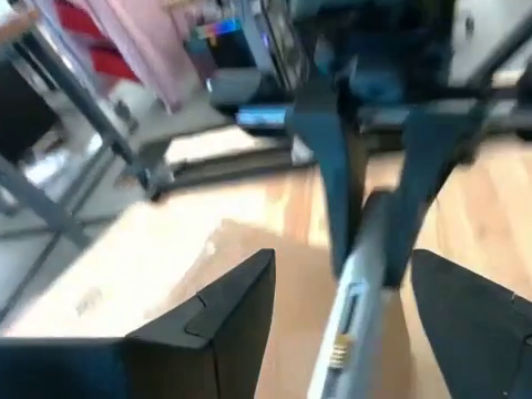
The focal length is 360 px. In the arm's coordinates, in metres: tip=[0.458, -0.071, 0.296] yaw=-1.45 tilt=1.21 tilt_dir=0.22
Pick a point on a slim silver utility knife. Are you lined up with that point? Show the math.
Slim silver utility knife: pixel (358, 290)
Where the gripper would land if it went straight down: (367, 322)
Gap right in the image: about -0.001 m
Gap up in the image: about 0.014 m
Image right, in the arm's axes = (cos(yaw), sin(yaw)) = (cos(-1.45), sin(-1.45)) = (0.121, -0.993)
Image up, in the arm's axes = (-sin(yaw), cos(yaw)) = (0.993, 0.121)
Move = gap right * image right + gap up * image up = -0.001 * (0.121, -0.993) + 0.014 * (0.993, 0.121) = (0.014, 0.003) m
New position = tip + move = (0.458, -0.071) + (0.014, 0.003) = (0.472, -0.068) m
Length of the move = sqrt(0.014^2 + 0.003^2) = 0.014 m
Lined up (within 0.02 m)? 0.014 < 0.02, so yes
